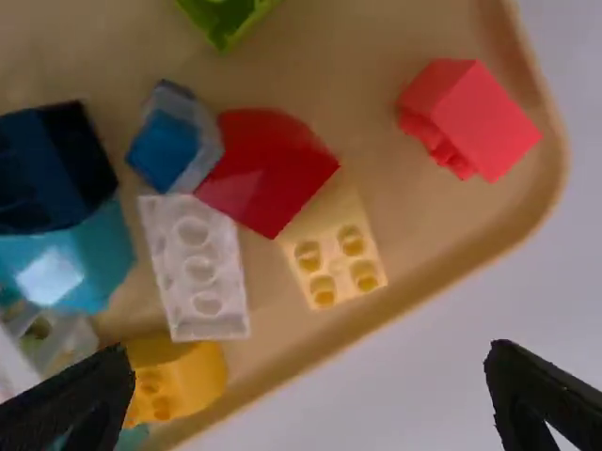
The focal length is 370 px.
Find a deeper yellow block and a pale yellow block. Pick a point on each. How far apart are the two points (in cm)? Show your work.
Deeper yellow block: pixel (189, 377), depth ≈ 16.0 cm
Pale yellow block: pixel (333, 258), depth ≈ 14.0 cm
Offset in the image plane ≈ 8.2 cm
Depth offset = 16.0 − 14.0 = 2.0 cm
Straight-line distance = √(offset in the image plane² + depth offset²) = √(8.2² + 2.0²) = 8.4 cm
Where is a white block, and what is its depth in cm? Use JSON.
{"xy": [195, 272], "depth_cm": 14.4}
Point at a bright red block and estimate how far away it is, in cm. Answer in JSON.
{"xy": [479, 116], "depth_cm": 10.8}
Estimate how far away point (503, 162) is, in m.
0.12
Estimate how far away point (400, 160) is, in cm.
14.4
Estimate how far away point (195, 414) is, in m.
0.19
